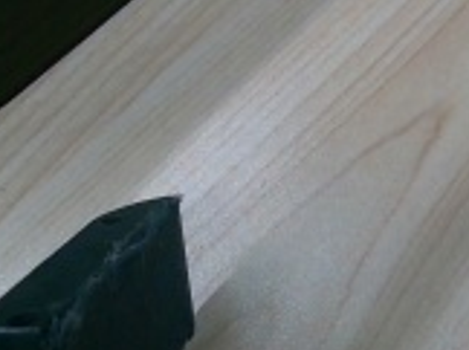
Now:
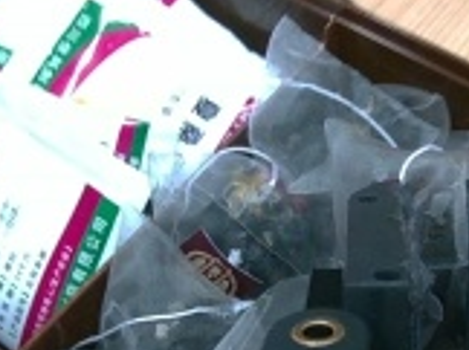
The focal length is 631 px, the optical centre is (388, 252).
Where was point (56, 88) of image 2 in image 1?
out of view
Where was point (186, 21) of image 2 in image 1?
out of view
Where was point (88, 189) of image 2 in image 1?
out of view
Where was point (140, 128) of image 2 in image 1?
out of view
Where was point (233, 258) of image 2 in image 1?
out of view
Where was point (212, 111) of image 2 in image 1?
out of view
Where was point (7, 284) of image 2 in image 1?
out of view
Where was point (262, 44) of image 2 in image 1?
out of view
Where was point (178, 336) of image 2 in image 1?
out of view
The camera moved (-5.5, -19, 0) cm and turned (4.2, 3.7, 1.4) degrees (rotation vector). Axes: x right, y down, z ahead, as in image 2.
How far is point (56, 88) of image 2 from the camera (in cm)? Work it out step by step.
Match in image 1: out of view, so can't triangulate
Estimated depth ≈ 18.3 cm
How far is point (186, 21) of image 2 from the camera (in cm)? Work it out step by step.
Match in image 1: out of view, so can't triangulate
Estimated depth ≈ 19.7 cm
